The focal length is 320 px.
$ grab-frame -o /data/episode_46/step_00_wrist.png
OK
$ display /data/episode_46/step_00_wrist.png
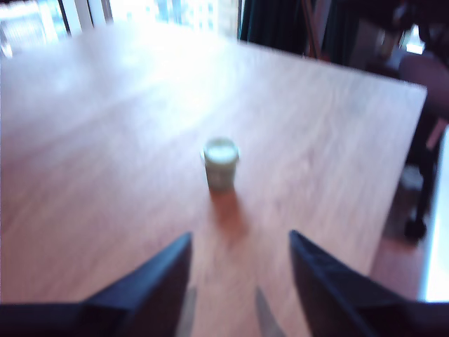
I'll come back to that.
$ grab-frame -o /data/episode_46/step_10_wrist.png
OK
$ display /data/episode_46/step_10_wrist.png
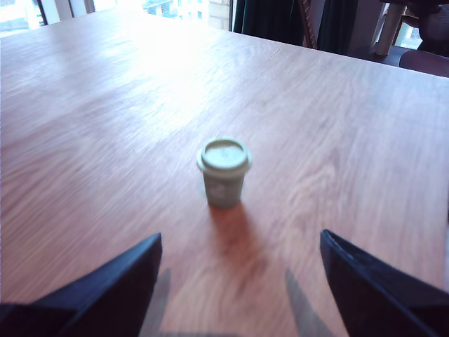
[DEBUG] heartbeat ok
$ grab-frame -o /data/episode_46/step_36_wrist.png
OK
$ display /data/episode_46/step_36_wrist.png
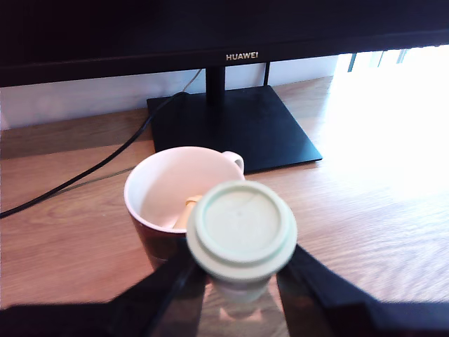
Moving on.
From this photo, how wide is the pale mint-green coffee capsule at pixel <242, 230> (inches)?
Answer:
1.3 inches
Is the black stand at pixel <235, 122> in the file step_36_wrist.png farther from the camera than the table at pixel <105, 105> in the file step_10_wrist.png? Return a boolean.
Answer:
True
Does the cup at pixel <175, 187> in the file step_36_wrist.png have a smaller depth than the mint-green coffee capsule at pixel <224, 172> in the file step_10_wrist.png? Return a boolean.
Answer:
False
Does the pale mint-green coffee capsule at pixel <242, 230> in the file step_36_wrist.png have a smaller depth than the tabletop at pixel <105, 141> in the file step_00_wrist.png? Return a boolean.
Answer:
True
